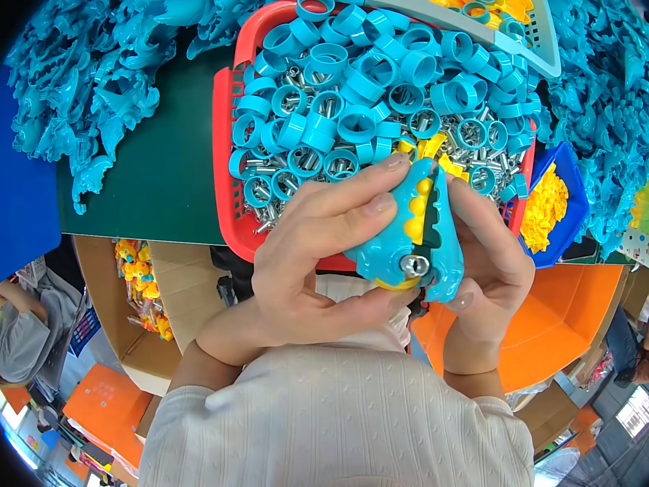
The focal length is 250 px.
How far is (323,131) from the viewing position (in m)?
0.156

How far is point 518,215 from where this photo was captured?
7.85 inches

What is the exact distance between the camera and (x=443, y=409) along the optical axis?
6.51 inches

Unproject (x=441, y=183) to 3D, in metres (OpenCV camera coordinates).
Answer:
(0.050, -0.026, 0.098)

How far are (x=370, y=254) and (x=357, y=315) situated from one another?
39 millimetres

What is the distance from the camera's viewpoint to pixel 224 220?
19.6cm

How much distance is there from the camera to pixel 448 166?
0.178 metres

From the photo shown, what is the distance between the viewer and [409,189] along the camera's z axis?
10.7 centimetres

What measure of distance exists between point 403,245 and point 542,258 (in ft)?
0.982

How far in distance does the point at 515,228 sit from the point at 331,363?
0.742 feet

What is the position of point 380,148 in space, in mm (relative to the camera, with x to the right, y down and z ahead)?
(39, -67, 164)

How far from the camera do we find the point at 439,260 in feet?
0.305

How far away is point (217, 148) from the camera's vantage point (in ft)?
0.549

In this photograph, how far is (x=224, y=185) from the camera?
0.597ft

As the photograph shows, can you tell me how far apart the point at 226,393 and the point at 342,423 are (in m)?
0.094

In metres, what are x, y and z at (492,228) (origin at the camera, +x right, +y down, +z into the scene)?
(0.080, -0.007, 0.100)
